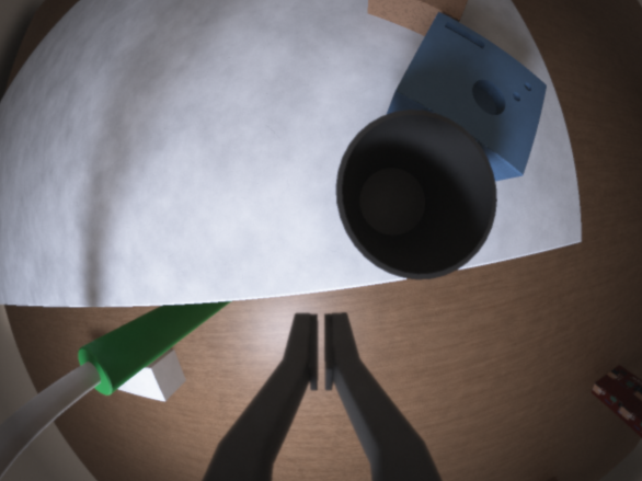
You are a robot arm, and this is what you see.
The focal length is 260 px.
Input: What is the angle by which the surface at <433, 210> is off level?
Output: 81°
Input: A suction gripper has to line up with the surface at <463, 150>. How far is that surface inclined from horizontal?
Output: 81°
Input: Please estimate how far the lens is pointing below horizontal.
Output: 82°
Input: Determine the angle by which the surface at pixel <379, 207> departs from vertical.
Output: 90°
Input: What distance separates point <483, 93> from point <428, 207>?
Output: 108 mm
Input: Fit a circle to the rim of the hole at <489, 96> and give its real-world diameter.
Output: 30 mm
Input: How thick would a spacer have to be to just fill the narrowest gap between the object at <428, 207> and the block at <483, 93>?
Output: 23 mm
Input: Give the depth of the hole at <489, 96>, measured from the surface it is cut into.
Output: 15 mm
